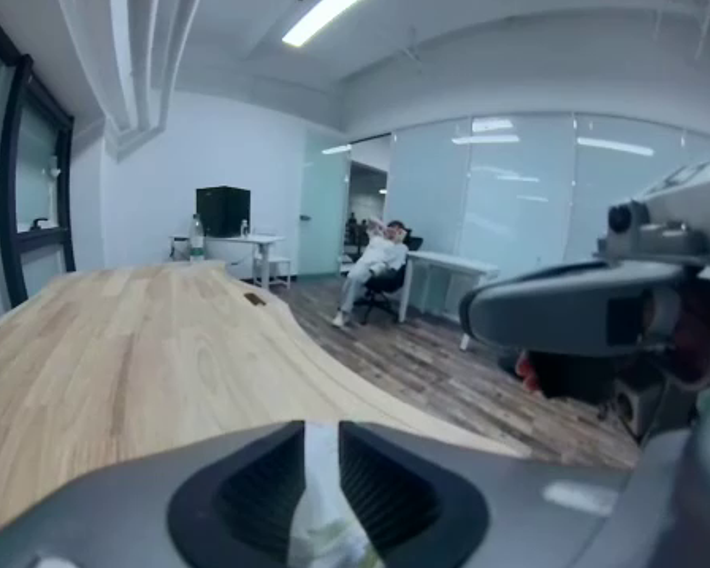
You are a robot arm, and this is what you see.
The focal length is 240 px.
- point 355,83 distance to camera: 3.64 meters
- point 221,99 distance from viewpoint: 2.46 meters
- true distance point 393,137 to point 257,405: 4.01 meters
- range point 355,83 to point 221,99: 2.40 meters
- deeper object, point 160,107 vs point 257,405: point 160,107
